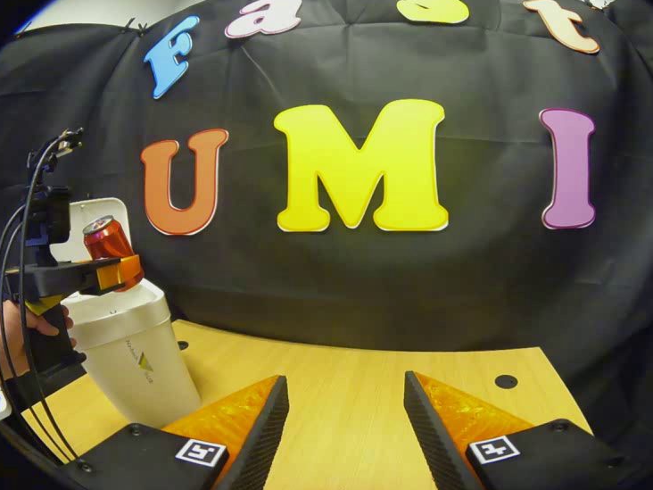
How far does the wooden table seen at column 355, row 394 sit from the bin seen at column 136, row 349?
43 cm

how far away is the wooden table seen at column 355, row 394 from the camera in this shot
52 cm

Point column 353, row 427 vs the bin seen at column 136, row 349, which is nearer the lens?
The bin seen at column 136, row 349

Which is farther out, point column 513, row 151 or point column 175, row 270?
Point column 175, row 270

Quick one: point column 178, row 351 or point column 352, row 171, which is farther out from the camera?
Point column 352, row 171

